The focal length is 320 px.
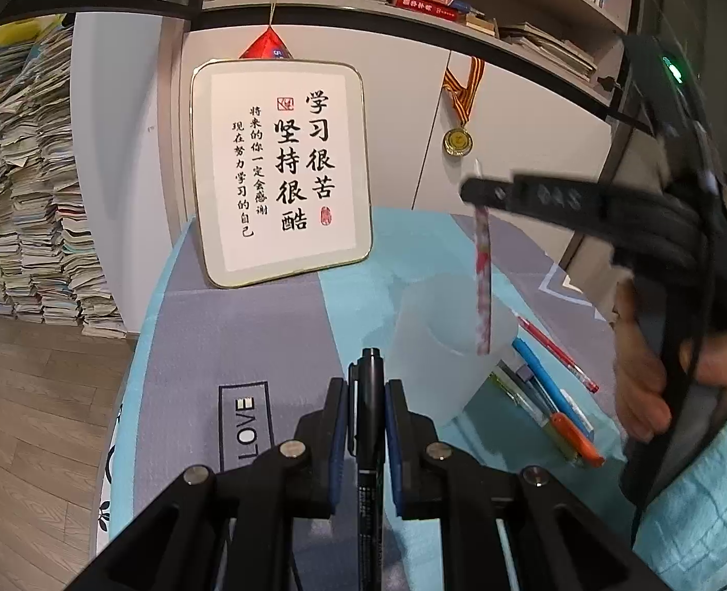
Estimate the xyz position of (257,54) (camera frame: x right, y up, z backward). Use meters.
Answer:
(-0.172, 0.391, -0.381)

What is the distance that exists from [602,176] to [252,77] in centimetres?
91.4

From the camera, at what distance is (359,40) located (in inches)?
17.39

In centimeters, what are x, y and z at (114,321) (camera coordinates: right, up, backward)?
(-79.3, -7.3, -77.4)

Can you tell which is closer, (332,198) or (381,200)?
(332,198)

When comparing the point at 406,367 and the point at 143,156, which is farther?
the point at 143,156

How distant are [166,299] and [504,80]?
715mm

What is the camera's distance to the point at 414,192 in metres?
0.673

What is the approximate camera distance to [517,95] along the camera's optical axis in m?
0.531

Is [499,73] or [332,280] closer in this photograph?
[332,280]

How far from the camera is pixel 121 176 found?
46.6 centimetres

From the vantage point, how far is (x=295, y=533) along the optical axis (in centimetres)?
14.5

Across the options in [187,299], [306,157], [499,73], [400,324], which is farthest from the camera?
[499,73]

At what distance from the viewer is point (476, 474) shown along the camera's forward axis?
65 millimetres

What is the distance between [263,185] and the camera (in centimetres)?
29.2

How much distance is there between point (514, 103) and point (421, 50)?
237 mm

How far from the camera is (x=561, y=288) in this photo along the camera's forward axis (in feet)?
1.353

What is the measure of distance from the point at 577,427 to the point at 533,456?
50 mm

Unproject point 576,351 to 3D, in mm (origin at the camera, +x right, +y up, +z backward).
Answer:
(253, -65, -312)

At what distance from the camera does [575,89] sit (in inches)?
20.94

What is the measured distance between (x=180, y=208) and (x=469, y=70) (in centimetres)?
67.2

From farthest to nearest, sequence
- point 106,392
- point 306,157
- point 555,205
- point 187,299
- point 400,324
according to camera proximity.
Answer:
point 106,392
point 306,157
point 187,299
point 400,324
point 555,205

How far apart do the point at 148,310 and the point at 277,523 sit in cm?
28.5
